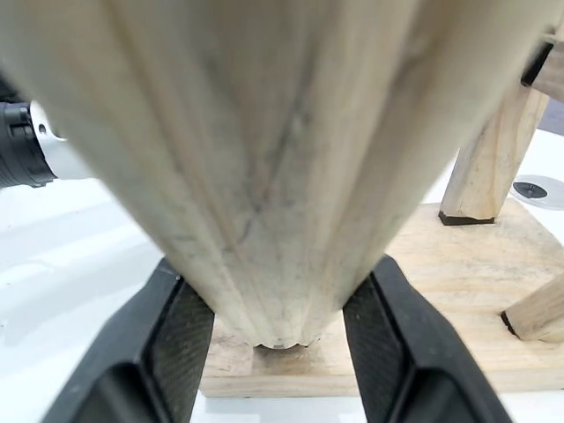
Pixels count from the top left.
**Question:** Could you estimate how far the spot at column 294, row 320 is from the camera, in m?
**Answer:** 0.083 m

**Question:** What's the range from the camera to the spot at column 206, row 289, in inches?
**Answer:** 2.7 in

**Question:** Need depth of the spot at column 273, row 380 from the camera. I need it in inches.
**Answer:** 5.0 in

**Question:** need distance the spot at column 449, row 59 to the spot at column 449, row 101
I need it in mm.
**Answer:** 5 mm

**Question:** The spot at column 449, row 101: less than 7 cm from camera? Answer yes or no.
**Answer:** yes

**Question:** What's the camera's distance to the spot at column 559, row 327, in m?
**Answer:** 0.126 m

